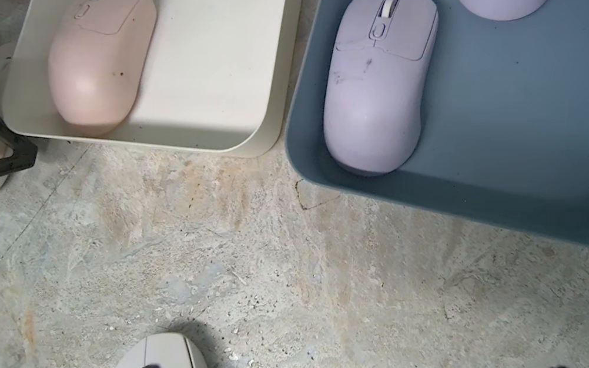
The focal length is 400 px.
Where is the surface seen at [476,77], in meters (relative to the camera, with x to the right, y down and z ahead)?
(0.115, -0.062, 0.233)

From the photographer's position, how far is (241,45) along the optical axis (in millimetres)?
289

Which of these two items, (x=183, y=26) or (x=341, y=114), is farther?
(x=183, y=26)

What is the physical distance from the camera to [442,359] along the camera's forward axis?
0.214m

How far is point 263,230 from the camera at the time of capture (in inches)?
10.24

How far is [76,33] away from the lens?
11.19 inches

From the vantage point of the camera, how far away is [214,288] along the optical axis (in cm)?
26.3

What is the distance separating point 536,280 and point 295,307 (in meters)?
0.139

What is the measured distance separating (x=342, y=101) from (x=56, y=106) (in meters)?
0.205

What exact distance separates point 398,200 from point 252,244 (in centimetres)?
9.7

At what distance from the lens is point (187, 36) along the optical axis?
1.000 feet

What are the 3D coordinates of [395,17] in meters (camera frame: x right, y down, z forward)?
(0.060, -0.090, 0.221)

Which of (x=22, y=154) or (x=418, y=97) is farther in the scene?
(x=22, y=154)

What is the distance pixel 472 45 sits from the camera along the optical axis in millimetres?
237

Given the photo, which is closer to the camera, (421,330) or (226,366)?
(421,330)

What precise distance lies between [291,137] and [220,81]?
94 millimetres

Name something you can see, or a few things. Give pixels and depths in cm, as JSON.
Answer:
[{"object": "blue tray", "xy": [568, 122], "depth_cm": 21.2}]

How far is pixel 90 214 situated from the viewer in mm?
302
